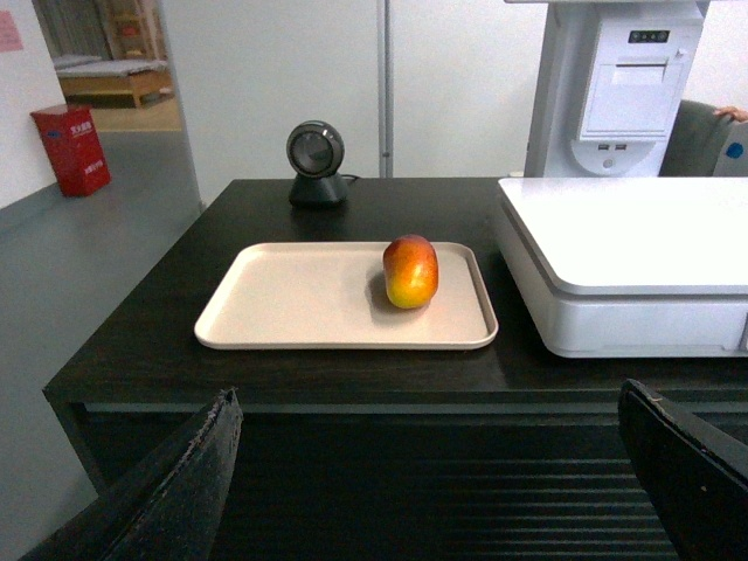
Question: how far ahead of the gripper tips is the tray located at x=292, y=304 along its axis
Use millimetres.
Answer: 367 millimetres.

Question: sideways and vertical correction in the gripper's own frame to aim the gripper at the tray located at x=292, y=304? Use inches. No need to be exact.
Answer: Shift 4 inches left and 8 inches down.

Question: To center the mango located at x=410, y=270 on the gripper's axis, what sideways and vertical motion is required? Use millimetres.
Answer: You'd move 19 millimetres right and 160 millimetres down.

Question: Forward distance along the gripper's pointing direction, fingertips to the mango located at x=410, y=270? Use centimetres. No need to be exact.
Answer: 36 centimetres more.

